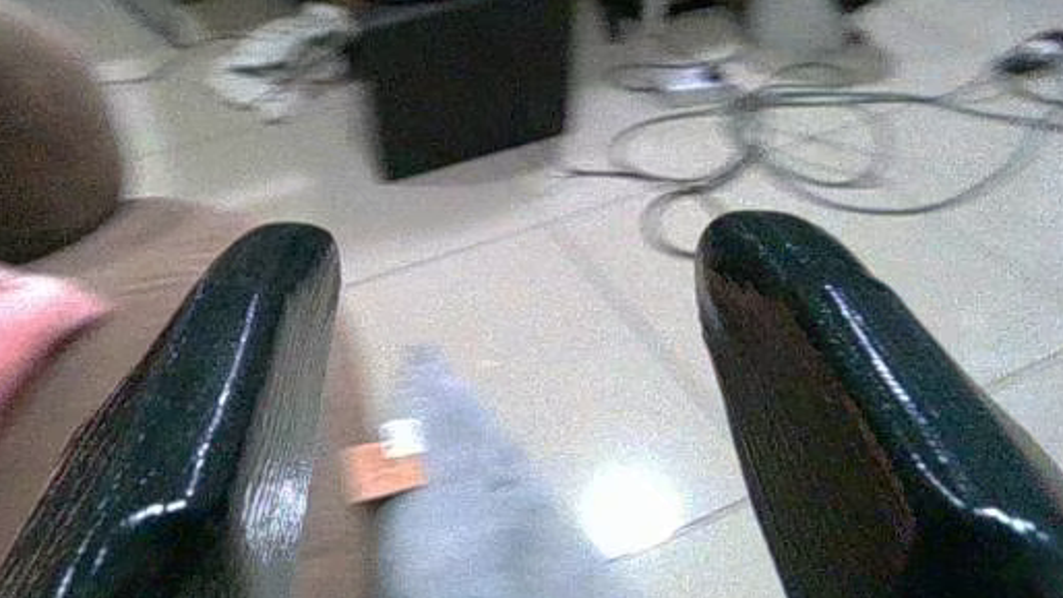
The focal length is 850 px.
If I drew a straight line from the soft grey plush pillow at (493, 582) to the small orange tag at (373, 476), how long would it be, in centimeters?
Around 11.0cm, point to point.
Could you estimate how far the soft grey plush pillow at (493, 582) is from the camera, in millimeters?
566mm.
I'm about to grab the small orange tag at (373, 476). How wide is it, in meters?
Just about 0.038m.
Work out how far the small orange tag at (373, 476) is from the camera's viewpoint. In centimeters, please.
Roughly 61.2cm.
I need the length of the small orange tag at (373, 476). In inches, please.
Roughly 2.2in at its longest.
